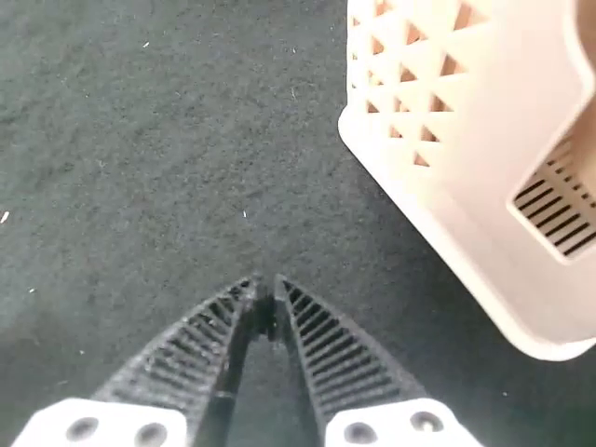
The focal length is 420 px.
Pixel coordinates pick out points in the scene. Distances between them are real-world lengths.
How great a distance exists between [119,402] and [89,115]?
0.579 ft

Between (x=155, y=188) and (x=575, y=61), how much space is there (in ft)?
0.552

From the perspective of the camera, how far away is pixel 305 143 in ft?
0.656

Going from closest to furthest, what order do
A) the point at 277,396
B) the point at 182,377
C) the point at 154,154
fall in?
the point at 182,377
the point at 277,396
the point at 154,154

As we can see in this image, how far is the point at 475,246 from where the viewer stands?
157 millimetres

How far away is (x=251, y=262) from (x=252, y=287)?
58mm

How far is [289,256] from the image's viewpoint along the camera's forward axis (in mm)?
179

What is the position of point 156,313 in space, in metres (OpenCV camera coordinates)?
(-0.061, 0.037, 0.173)

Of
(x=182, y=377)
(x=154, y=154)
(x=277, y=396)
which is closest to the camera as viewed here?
(x=182, y=377)

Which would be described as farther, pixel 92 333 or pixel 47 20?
pixel 47 20

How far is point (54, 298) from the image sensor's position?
0.178 metres

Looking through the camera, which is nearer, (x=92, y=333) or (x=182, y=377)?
(x=182, y=377)

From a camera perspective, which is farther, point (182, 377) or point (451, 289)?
point (451, 289)

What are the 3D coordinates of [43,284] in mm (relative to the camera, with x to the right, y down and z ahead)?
(-112, 26, 180)

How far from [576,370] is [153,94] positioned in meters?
0.223

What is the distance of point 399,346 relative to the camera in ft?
0.534

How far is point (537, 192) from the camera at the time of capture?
0.181 metres

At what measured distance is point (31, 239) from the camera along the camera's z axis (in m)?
0.188

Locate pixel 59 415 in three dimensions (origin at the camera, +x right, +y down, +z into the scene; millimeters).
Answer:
(-44, 34, 75)

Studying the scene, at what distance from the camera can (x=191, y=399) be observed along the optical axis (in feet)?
0.268

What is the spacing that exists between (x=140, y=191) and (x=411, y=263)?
0.126m

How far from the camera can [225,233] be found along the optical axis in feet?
0.607

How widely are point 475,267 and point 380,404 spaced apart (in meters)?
0.100
